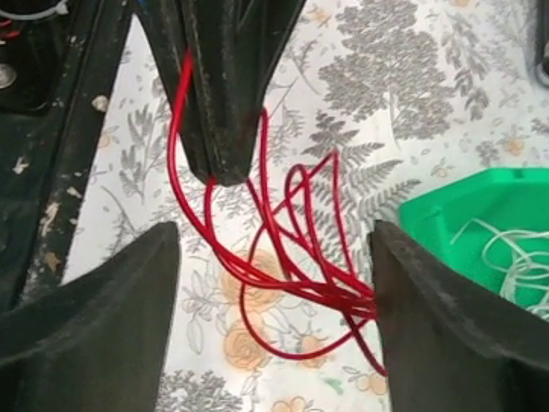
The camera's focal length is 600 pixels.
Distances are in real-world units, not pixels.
distance from pixel column 484, row 243 to pixel column 542, row 141? -> 0.109 m
Are the camera and pixel column 416, row 162 more than 0.2 m apart? -> yes
Report the depth value at pixel column 542, row 141. -> 0.452 m
distance from pixel column 29, row 2 to pixel column 81, row 71? -> 0.059 m
Please tell me the depth of pixel column 29, row 2 as seen from the camera. -> 0.406 m
Estimate the camera's range to pixel column 260, row 314. -> 0.370 m
between pixel column 81, row 71 and pixel column 225, row 287 which is further from camera -> pixel column 81, row 71
